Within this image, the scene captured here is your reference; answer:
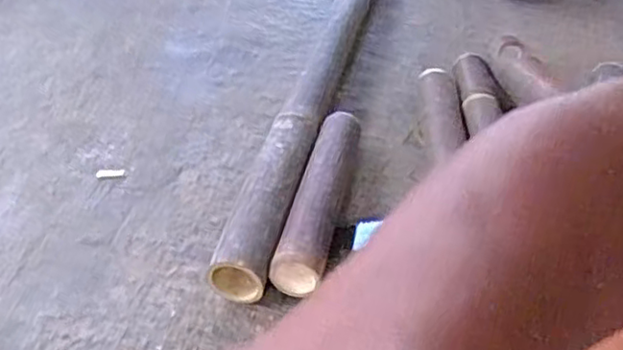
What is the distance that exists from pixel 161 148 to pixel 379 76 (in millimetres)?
423

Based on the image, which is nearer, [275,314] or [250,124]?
[275,314]

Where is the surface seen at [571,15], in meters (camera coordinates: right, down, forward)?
(0.529, -0.324, 1.393)

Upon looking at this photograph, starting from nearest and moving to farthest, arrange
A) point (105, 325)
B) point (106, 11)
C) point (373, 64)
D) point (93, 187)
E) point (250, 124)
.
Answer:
point (105, 325)
point (93, 187)
point (250, 124)
point (373, 64)
point (106, 11)

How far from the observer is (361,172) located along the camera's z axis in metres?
1.033

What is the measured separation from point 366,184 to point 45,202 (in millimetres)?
485

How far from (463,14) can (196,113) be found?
605 millimetres

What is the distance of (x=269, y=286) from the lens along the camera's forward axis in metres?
0.859

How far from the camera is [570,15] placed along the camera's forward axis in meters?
1.393

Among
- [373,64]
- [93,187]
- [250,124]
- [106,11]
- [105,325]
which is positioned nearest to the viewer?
[105,325]

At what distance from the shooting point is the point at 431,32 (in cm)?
135.5

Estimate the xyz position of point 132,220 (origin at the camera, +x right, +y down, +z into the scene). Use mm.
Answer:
(-262, 66, 981)

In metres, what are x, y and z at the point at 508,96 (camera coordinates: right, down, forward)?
(0.316, -0.126, 1.096)

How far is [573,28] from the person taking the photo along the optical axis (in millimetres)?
1384

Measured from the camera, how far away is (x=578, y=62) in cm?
122.0

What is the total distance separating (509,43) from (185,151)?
23.55 inches

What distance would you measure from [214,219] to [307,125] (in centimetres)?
19.8

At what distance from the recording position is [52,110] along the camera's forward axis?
3.876ft

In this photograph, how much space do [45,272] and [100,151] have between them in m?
0.263

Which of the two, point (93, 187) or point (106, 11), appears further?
point (106, 11)

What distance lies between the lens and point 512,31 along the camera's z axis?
1374 mm

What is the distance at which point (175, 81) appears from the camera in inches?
49.52

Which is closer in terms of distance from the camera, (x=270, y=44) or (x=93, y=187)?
(x=93, y=187)
